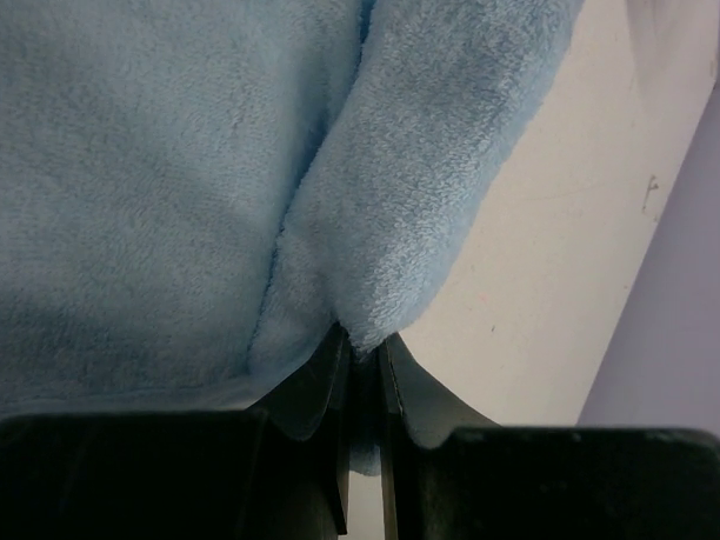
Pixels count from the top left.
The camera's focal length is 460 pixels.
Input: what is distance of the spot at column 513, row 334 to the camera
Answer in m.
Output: ~0.347 meters.
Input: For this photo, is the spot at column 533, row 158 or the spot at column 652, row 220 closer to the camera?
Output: The spot at column 533, row 158.
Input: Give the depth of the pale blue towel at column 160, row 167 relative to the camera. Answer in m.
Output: ~0.133 meters.
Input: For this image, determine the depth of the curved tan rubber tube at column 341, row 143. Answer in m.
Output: No curved tan rubber tube in this image.
